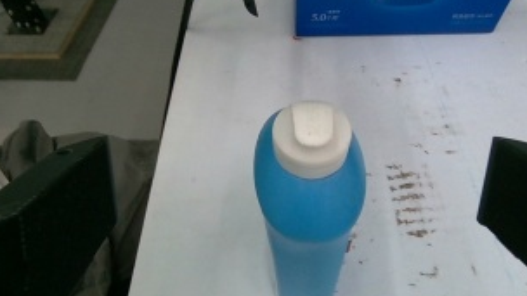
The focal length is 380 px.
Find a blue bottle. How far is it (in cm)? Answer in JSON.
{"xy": [309, 160], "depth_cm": 14.8}
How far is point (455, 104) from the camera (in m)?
0.40
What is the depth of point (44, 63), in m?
1.48
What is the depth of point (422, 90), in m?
0.41
